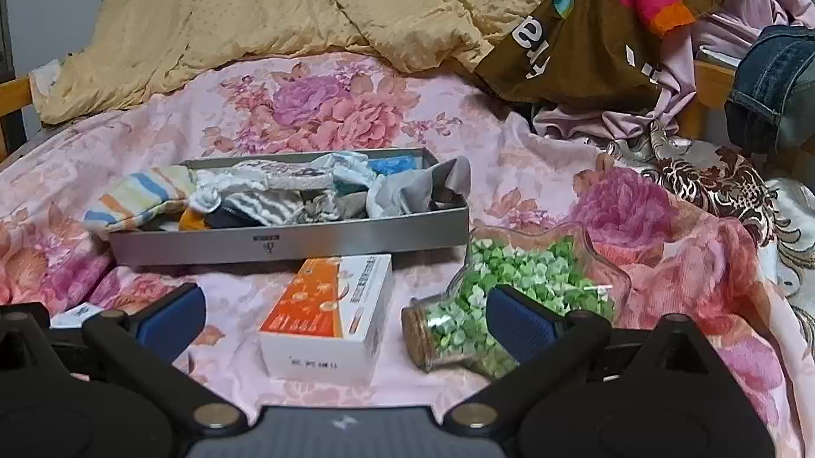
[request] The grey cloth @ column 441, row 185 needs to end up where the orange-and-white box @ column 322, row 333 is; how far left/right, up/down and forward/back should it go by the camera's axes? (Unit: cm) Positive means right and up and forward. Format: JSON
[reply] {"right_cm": -10.4, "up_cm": -9.9, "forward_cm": -11.9}
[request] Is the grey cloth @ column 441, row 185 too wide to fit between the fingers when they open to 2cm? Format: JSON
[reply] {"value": true}
